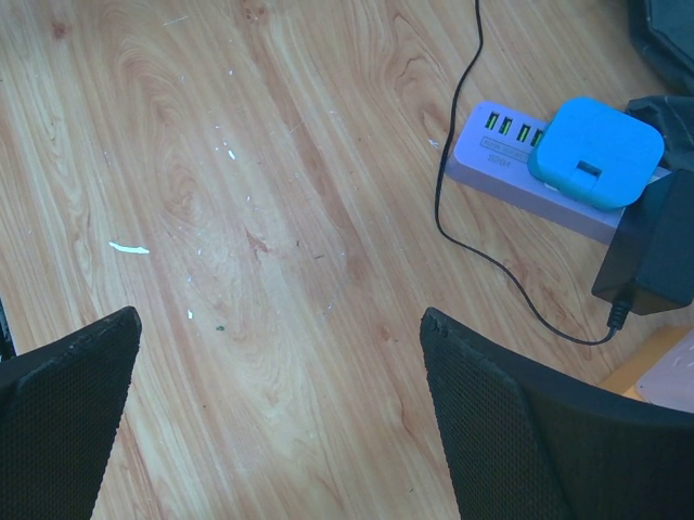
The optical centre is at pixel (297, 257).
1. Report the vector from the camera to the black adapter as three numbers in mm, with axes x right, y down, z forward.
(189, 0, 242)
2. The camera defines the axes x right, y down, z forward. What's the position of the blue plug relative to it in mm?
(182, -63, 282)
